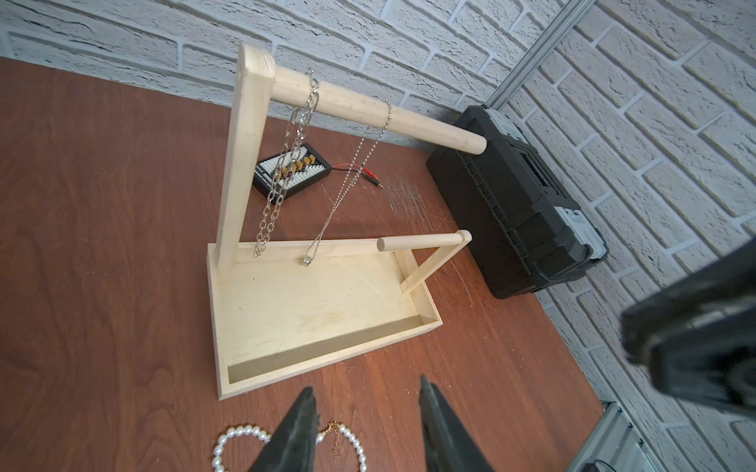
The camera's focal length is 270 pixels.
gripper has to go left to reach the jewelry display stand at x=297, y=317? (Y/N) Y
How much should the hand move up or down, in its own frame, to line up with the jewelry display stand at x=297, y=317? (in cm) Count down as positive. 14.3
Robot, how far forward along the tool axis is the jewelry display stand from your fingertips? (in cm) 20.0
